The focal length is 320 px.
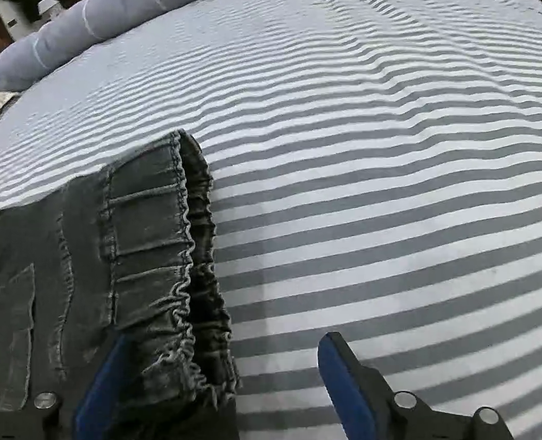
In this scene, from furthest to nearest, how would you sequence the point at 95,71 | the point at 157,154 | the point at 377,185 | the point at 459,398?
the point at 95,71, the point at 377,185, the point at 157,154, the point at 459,398

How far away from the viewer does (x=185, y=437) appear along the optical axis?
0.346 ft

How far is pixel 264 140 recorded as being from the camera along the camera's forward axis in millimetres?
226

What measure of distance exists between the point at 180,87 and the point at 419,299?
1.002ft

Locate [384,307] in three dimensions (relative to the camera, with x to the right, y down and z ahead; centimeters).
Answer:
(5.4, 3.9, 13.8)

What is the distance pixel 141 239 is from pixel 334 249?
9.5cm

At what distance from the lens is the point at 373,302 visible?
14.0cm

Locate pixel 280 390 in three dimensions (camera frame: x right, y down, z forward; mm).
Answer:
(6, 73, 123)

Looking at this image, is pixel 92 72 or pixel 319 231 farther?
pixel 92 72

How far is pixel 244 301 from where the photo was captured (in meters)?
0.154

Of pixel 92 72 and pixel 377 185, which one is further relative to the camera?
pixel 92 72

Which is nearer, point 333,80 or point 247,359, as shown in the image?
point 247,359

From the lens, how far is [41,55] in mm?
629

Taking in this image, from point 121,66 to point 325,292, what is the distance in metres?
0.481

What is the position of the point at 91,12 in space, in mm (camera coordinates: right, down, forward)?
(-427, -556, 595)

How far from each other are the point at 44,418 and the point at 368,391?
0.086 meters

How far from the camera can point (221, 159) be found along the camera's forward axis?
22.4cm

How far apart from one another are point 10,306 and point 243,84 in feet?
0.896

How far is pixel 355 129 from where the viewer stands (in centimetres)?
21.4

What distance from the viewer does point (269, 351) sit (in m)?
0.136

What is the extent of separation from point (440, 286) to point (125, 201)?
0.159 m

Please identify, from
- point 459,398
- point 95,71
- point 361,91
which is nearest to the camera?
point 459,398

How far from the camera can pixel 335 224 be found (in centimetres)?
17.1
